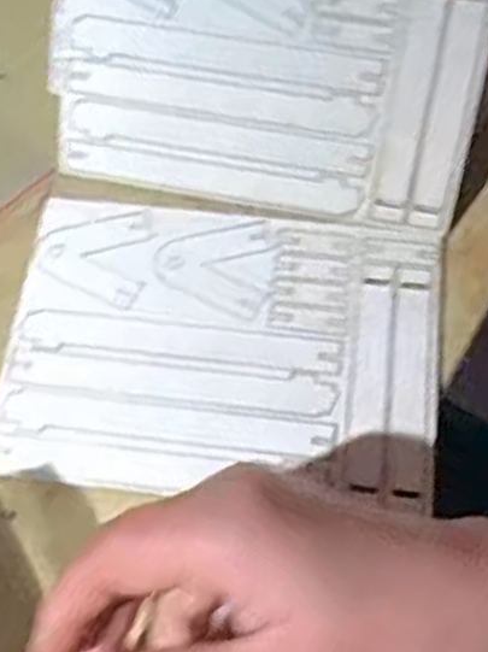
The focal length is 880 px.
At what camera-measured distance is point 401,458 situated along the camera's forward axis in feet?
1.159

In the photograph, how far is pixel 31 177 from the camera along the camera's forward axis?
41.0 cm

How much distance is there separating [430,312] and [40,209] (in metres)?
0.182

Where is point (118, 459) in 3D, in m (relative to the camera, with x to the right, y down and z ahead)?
(-0.050, 0.053, 0.355)

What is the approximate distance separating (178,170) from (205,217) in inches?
0.98

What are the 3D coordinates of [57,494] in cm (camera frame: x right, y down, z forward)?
(-7.4, 6.7, 35.3)

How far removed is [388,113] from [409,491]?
0.156 metres

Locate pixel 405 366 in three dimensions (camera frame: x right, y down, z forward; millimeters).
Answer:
(67, 17, 370)

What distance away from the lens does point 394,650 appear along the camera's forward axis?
0.248 metres

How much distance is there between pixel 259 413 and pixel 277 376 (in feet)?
0.058

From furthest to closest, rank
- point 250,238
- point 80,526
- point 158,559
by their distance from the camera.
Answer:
point 250,238 → point 80,526 → point 158,559

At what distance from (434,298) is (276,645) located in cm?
18.2

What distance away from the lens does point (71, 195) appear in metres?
0.407

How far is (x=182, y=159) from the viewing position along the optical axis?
398 millimetres

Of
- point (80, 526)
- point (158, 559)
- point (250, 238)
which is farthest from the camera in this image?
point (250, 238)

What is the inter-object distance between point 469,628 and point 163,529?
92mm

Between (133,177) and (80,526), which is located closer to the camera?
(80,526)

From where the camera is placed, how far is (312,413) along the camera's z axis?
0.362 m

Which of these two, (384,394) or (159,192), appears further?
(159,192)

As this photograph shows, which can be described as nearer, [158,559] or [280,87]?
[158,559]

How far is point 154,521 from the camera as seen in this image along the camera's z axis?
26.4 cm

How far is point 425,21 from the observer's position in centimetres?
35.1

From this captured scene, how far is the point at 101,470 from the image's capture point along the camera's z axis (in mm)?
354
